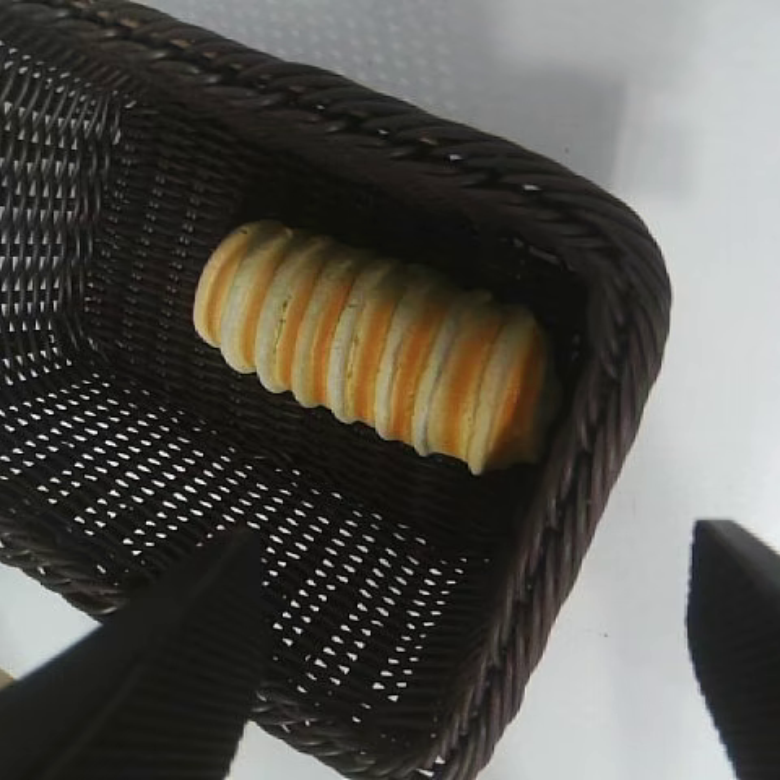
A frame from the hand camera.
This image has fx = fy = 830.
Q: Estimate the bread located at (410, 356)'s real width, not how big it looks in the image.
A: 5.8 centimetres
Q: In the real world, how long is the bread located at (410, 356)?
A: 13.2 centimetres
Q: dist the bread located at (410, 356) to the basket located at (109, 134)?
A: 17.2 centimetres
